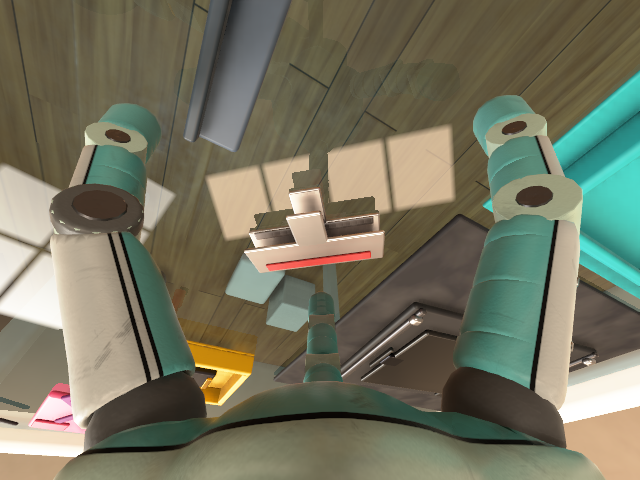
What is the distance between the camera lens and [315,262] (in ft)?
0.586

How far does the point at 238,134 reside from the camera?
13.2 centimetres

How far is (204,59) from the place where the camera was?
0.340ft

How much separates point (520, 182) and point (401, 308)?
18.7 centimetres

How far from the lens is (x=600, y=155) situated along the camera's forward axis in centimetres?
13.6

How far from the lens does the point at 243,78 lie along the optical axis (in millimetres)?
115

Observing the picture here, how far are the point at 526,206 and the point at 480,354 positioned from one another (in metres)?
0.039

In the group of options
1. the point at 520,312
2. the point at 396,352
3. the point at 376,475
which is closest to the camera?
the point at 376,475

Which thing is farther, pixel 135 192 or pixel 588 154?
pixel 588 154

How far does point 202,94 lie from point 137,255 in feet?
0.275

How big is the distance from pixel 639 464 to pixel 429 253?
1.969 metres

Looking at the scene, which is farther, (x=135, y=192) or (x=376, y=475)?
(x=135, y=192)

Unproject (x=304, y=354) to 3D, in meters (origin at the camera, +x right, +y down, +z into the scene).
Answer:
(-0.018, 0.131, 0.301)

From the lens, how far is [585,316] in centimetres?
25.2

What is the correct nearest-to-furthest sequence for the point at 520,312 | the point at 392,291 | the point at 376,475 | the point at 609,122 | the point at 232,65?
the point at 376,475 → the point at 520,312 → the point at 232,65 → the point at 609,122 → the point at 392,291

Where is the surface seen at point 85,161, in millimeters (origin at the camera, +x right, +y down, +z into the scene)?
(-66, -22, 73)

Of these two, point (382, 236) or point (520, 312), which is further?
point (382, 236)

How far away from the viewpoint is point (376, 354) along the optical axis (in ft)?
0.933

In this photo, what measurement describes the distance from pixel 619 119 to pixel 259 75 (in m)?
0.179

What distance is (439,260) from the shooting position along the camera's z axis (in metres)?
0.196

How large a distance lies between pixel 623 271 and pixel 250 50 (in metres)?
0.274

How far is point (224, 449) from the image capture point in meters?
0.026

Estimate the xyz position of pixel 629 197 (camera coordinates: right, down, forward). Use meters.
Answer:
(0.194, -0.027, 0.164)
